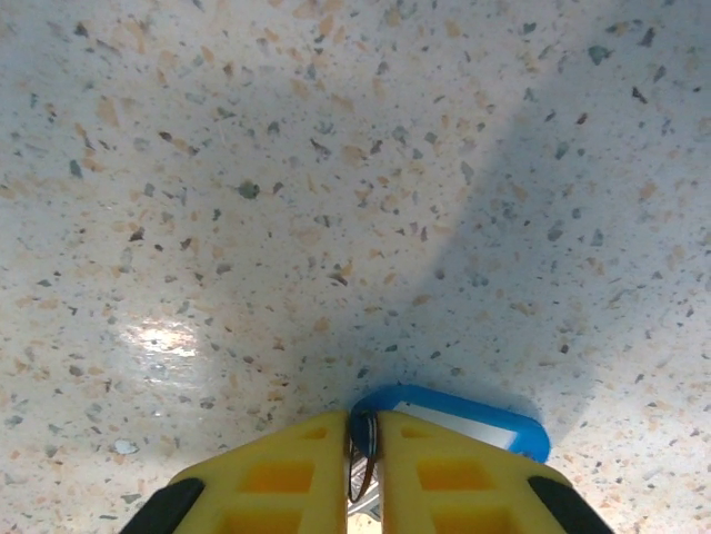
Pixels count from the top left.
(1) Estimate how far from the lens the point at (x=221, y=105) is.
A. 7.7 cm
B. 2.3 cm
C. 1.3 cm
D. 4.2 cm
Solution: A. 7.7 cm
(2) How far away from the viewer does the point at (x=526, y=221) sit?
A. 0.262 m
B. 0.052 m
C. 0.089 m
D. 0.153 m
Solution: C. 0.089 m
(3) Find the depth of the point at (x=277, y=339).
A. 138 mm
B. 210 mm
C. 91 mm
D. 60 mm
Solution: C. 91 mm
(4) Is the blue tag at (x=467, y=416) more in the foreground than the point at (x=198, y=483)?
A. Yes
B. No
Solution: B. No
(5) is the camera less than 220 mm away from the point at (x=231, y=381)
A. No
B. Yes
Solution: B. Yes
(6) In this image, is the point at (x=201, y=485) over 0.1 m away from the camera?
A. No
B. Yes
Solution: A. No
